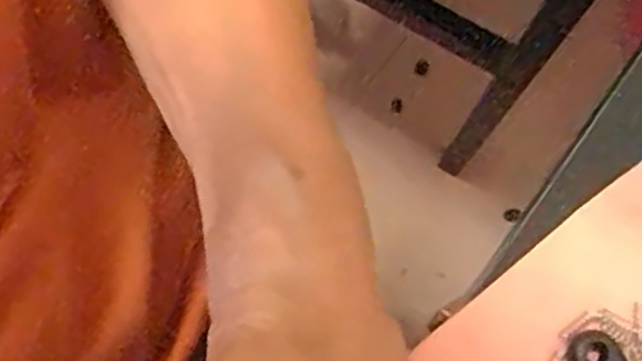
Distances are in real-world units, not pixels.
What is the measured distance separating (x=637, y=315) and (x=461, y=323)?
48 mm

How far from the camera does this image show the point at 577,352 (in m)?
0.20

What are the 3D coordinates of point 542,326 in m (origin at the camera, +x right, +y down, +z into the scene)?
(0.061, 0.040, 0.208)

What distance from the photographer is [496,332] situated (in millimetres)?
207

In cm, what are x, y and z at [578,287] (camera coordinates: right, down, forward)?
(7.1, 3.0, 21.1)

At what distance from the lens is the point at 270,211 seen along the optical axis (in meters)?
0.16

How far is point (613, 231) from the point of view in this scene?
21.5cm

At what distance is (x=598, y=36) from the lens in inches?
8.56

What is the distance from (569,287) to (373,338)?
8.4 cm

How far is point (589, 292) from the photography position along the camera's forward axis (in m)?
0.21

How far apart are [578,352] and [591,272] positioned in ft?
0.07

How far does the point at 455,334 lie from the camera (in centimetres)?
20.6

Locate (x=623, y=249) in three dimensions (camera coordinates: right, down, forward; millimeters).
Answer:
(84, 20, 213)

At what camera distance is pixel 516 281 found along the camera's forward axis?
211 mm

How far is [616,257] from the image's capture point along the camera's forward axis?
0.698 ft

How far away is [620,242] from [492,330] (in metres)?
0.04

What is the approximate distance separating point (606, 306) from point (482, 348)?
3.7 cm

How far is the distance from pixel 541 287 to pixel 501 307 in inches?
0.49
